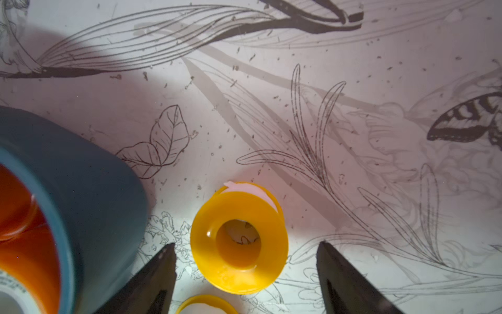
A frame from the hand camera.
What's the depth to the small yellow spool near (241, 269) in centimetres? No need to be exact. Leave out the unit.
10

Tell me if the small yellow spool near (241, 269) is wider than 3.1 cm.
yes

